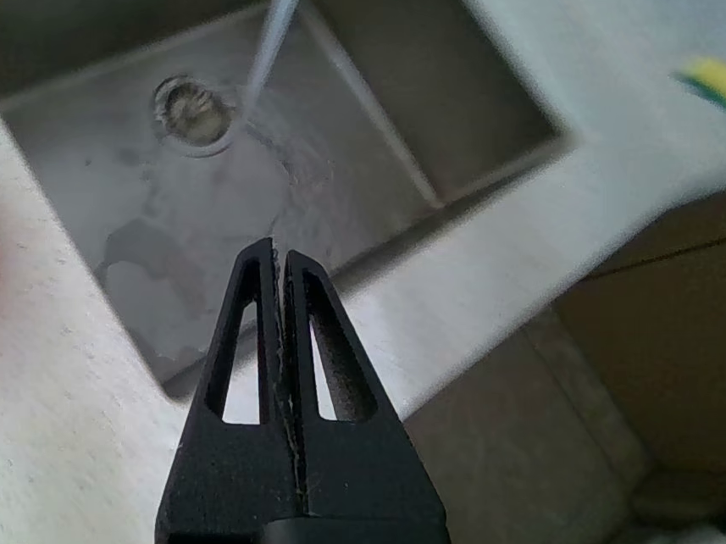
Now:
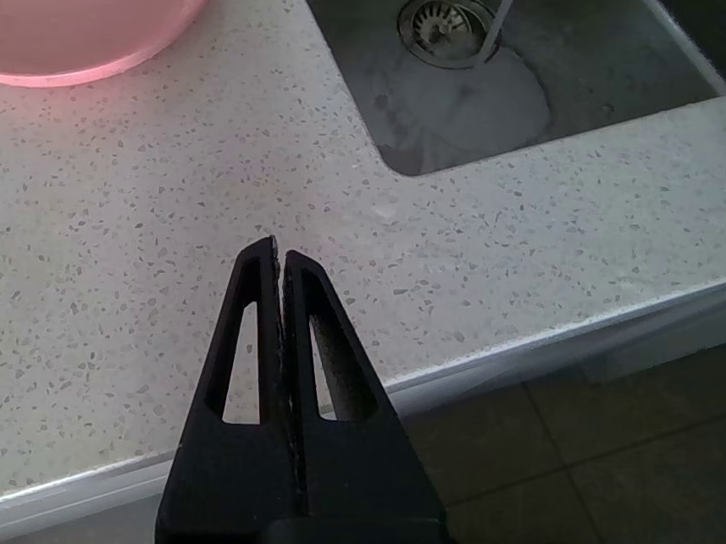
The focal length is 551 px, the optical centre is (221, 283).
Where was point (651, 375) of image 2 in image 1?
hidden
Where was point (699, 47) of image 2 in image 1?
[382, 120]
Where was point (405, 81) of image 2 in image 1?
[167, 176]
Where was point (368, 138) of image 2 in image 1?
[152, 378]
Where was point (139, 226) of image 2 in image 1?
out of view
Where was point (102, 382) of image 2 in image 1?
out of view
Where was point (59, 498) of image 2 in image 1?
out of view
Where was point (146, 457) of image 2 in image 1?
out of view
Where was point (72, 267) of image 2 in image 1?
out of view
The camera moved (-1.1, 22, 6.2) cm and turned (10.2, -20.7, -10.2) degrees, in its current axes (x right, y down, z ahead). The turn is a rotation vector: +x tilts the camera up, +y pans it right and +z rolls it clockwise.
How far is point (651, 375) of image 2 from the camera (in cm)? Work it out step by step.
Match in image 1: hidden, so can't triangulate
Depth by eye ≈ 119.3 cm
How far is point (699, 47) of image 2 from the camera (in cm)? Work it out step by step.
Match in image 1: (382, 120)
Lens distortion: small
With the camera's turn undone = (382, 120) rotated by (-10.2, 20.7, 10.2) degrees = (648, 256)
Parallax in y = 256 - 47 = 209 px
Pixels from centre = 256 - 283 = -27 px
Depth = (focal length · move down - pixels from centre · move ahead) / parallax = (551 · 22 - (-27) · 6.2) / 209 = (12122 - (-167.4)) / 209 = 12289.4 / 209 = 58.8 cm
